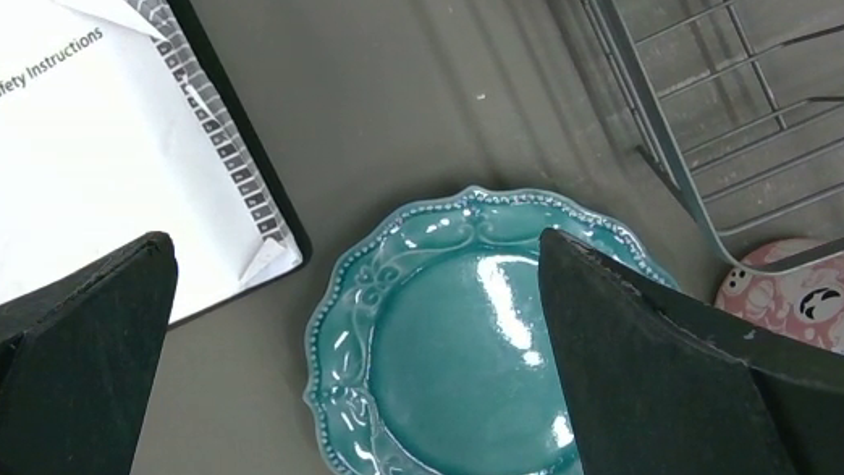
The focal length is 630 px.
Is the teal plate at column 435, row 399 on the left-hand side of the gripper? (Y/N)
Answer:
N
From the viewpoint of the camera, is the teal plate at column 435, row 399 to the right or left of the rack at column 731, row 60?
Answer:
left
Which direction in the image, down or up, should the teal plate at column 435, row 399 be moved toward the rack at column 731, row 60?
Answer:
up
